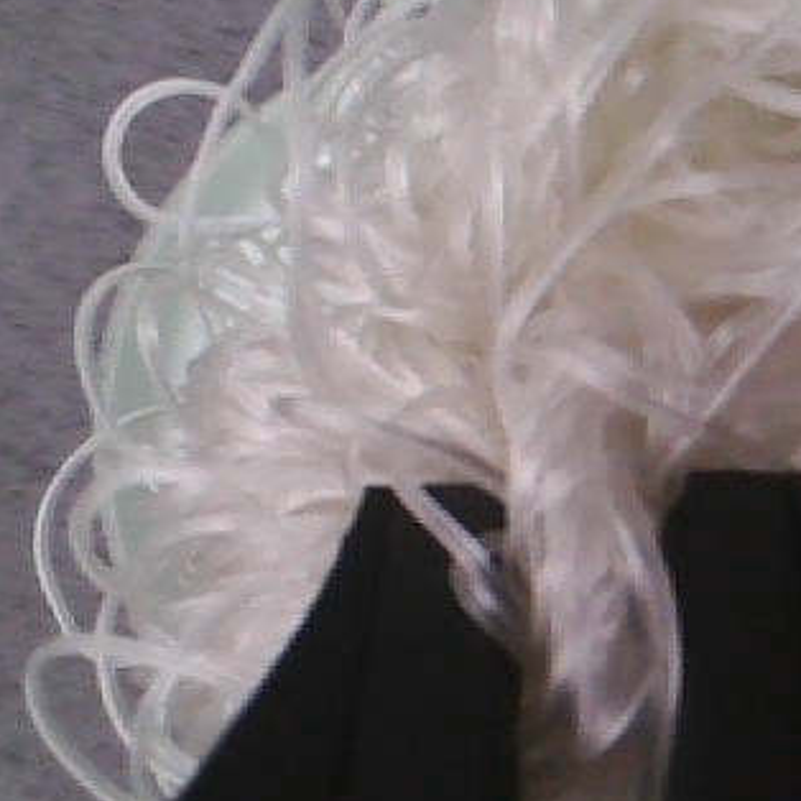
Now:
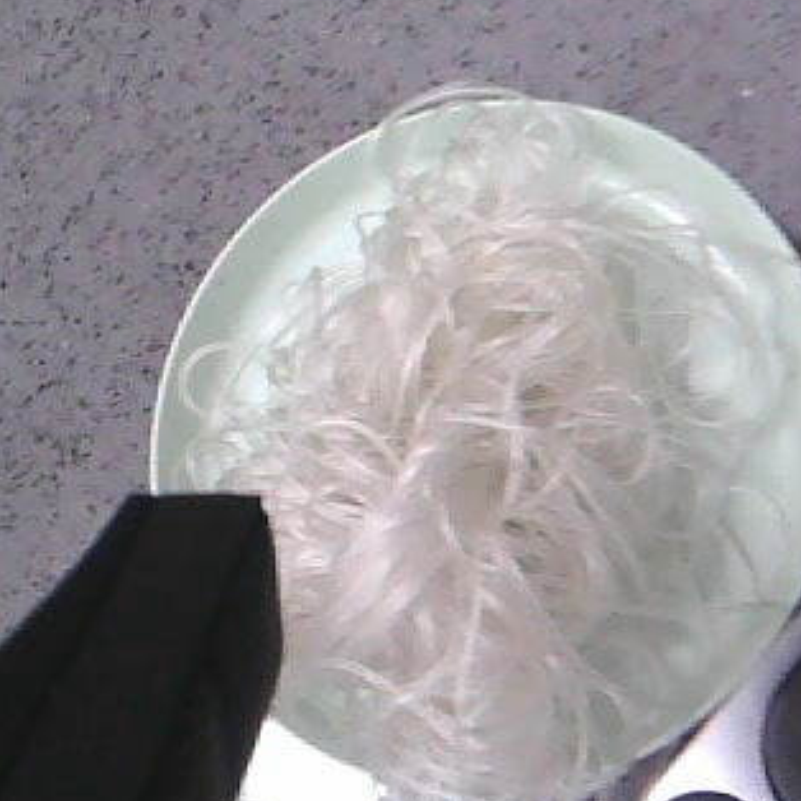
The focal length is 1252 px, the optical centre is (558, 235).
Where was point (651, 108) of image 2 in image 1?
hidden
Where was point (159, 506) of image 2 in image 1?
on the gripper
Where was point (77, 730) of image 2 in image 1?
on the gripper
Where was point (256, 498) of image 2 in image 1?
on the gripper
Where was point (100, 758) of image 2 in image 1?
on the gripper
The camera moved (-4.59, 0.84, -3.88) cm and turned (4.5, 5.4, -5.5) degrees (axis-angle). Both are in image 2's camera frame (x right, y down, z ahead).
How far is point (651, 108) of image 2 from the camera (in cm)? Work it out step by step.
Match in image 1: hidden, so can't triangulate
Depth: about 37.8 cm
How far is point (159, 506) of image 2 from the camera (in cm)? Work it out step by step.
Match in image 1: it moves with the camera, so can't triangulate
Depth: about 11.6 cm
